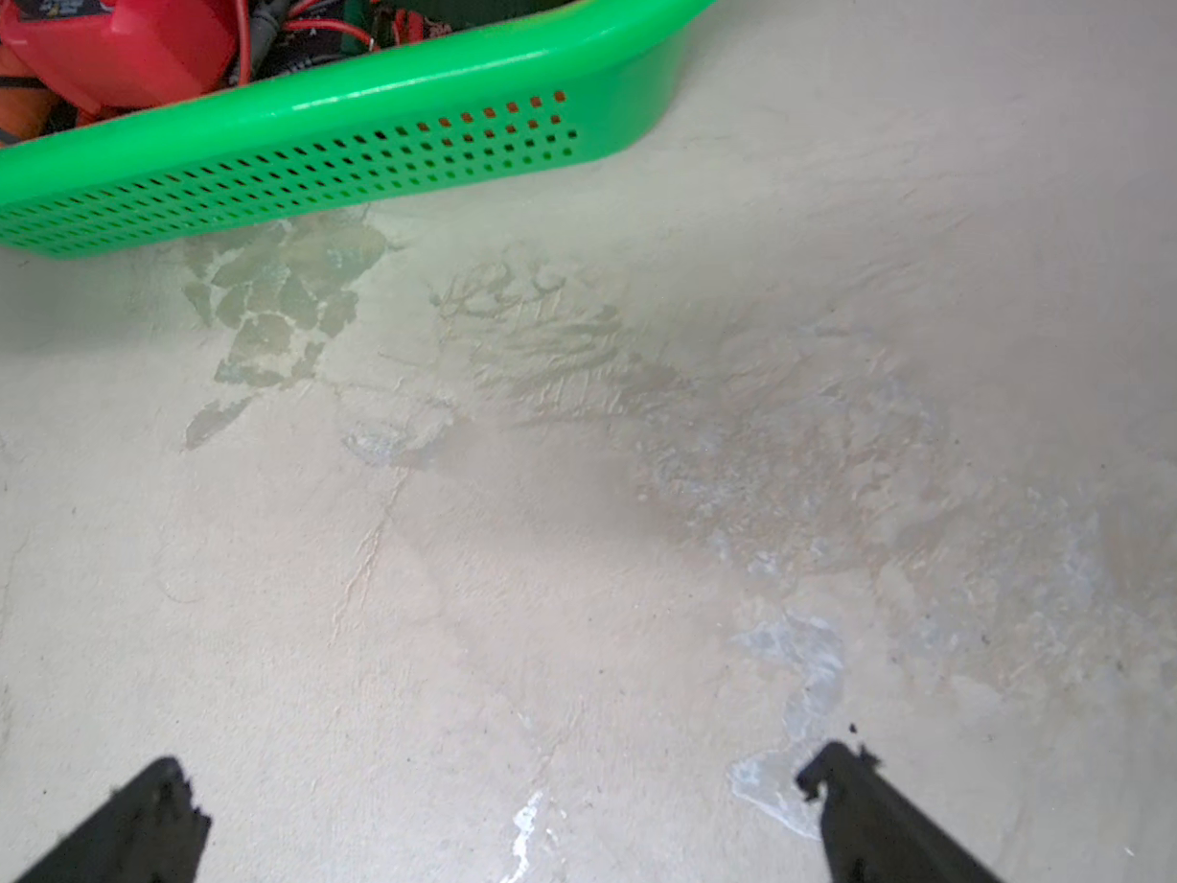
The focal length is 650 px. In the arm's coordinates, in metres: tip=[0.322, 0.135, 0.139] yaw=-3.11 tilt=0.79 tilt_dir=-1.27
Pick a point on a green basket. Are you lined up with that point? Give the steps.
Green basket: at (256, 139)
Going straight down, the gripper lands at: (608, 714)
Offset right in the image ≈ -0.078 m
Offset up in the image ≈ 0.142 m
Image right, in the arm's axes = (cos(yaw), sin(yaw)) = (cos(-3.11), sin(-3.11)) = (-1.000, -0.032)
Image up, in the arm's axes = (-sin(yaw), cos(yaw)) = (0.032, -1.000)
Move = offset right × image right + offset up × image up = -0.078 × (-1.000, -0.032) + 0.142 × (0.032, -1.000) = (0.083, -0.140) m
Target = tip + move = (0.322, 0.135) + (0.083, -0.140) = (0.405, -0.005) m
Distance to move = √(0.083² + (-0.140)²) = 0.163 m
Lined up (within 0.02 m)? 0.163 ≥ 0.02, so no
